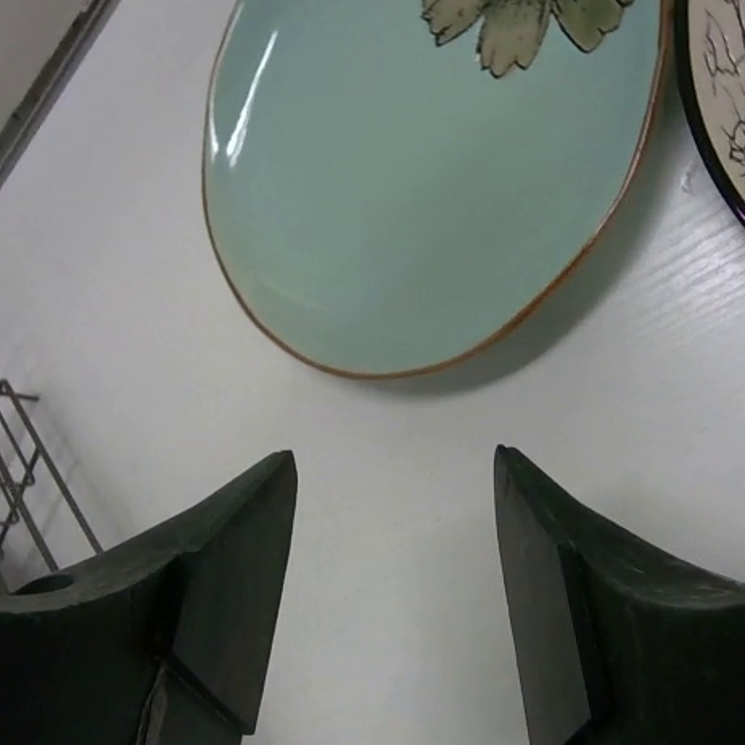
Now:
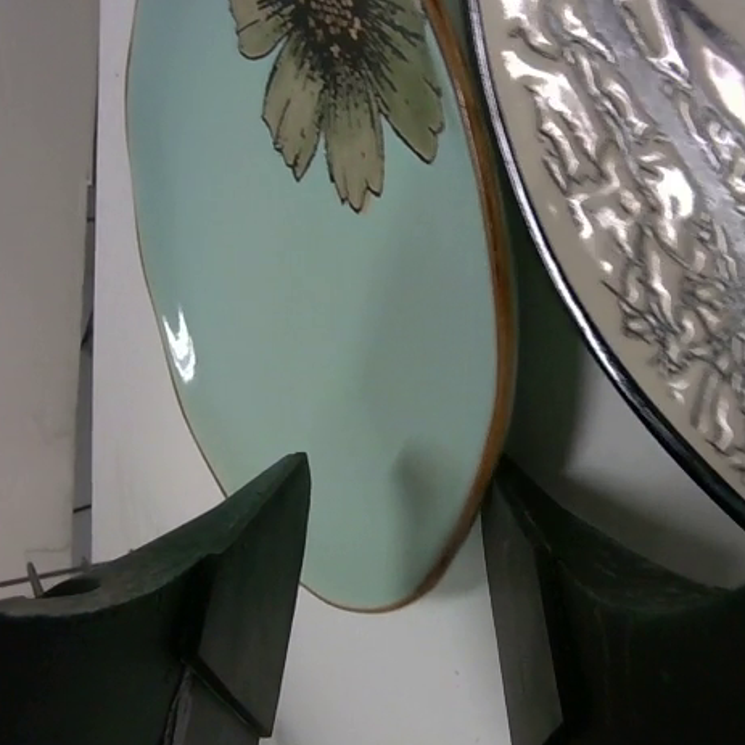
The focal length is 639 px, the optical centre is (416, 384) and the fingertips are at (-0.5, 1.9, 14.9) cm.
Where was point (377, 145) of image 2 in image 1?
[538, 34]
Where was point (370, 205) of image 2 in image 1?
[512, 75]
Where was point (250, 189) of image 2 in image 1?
[382, 40]
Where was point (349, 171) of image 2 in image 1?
[501, 47]
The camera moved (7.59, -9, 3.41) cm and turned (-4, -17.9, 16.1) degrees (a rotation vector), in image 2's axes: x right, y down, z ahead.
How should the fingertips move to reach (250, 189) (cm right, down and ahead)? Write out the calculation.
Same point in image 1: (382, 40)
Lens distortion: small
Without the rotation = (382, 40) rotated by (4, 17.9, -16.1) degrees = (478, -27)
Shift in x = 478 − 250 = 228 px
Pixels from centre = 478 − 416 = 62 px
Depth = (focal length × move right − pixels from centre × move ahead) / shift = (639 × 7.59 − 62 × 3.41) / 228 = (4850.01 − 211.42) / 228 = 4638.59 / 228 = 20.3 cm
Right of the camera = (x − centre x) × depth / focal length = (250 − 416) × 20.3 / 639 = -5.3 cm
Down from the camera = (y − centre y) × depth / focal length = (189 − 384) × 20.3 / 639 = -6.2 cm
Offset = (right, down, depth) − fingertips = (-5.3, -6.2, 20.3) − (-0.5, 1.9, 14.9) = (-4.8, -8.1, 5.4) cm
Between the fingers? no
